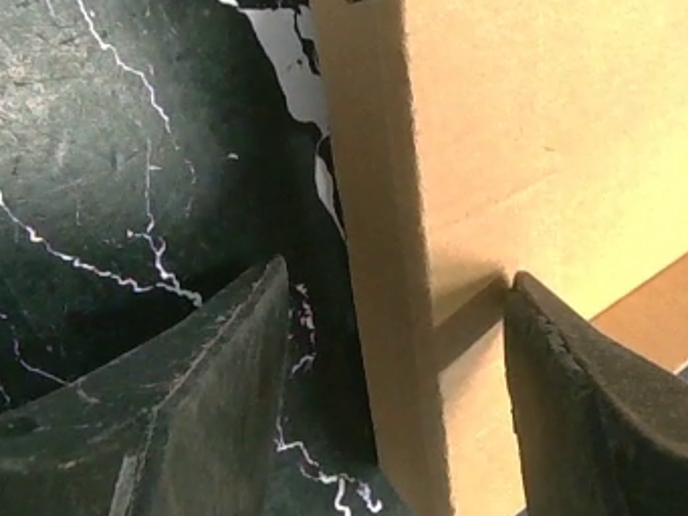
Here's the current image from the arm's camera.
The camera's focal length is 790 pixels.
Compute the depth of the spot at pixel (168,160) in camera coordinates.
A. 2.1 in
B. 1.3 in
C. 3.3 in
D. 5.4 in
D
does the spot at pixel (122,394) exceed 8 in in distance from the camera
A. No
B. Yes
A
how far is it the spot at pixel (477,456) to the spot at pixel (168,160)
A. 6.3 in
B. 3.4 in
B
